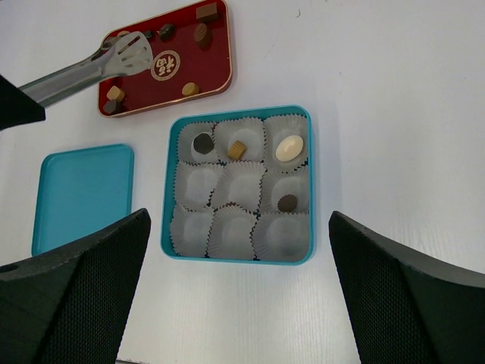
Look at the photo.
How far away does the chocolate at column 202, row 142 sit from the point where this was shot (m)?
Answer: 0.420 m from the camera.
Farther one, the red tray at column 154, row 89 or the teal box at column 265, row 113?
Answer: I think the red tray.
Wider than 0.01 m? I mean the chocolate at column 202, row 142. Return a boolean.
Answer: True
